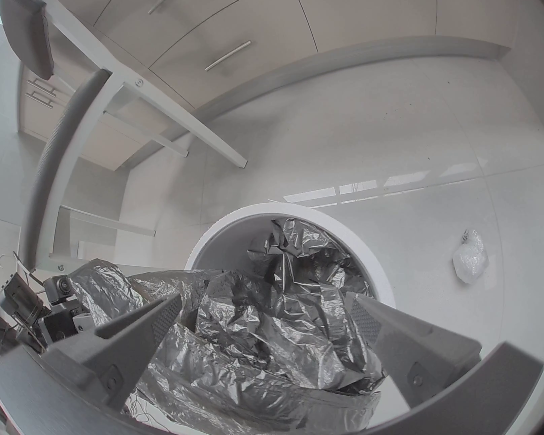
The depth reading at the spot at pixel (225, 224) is 18 cm.
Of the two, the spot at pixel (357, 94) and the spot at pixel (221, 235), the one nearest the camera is the spot at pixel (221, 235).
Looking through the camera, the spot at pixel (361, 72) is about 42 cm away.
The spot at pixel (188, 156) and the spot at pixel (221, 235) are 63 cm apart.
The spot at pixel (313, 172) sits 42 cm from the camera.
